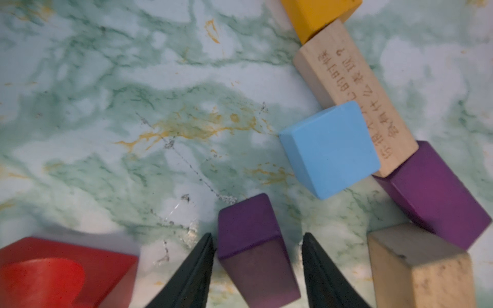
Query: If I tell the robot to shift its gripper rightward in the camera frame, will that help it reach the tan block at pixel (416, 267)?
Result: yes
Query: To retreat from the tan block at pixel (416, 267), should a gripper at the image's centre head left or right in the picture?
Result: left
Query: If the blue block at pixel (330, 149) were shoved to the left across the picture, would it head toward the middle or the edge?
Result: the middle
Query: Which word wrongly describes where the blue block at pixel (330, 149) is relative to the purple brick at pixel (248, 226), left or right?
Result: left
